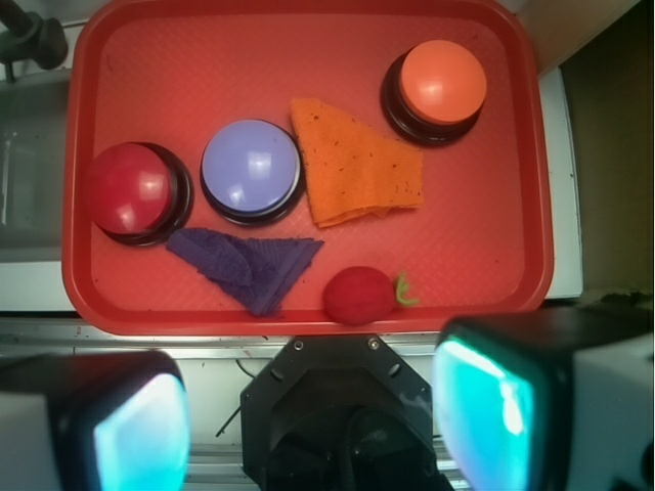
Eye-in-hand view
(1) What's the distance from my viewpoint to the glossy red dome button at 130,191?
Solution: 0.248 m
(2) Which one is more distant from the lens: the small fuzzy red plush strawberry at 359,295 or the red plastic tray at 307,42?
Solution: the red plastic tray
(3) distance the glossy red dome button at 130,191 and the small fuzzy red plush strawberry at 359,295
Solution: 0.186 m
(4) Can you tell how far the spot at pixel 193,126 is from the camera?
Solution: 0.285 m
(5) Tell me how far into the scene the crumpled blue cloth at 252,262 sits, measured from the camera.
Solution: 0.268 m
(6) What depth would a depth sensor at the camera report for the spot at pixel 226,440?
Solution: 0.275 m
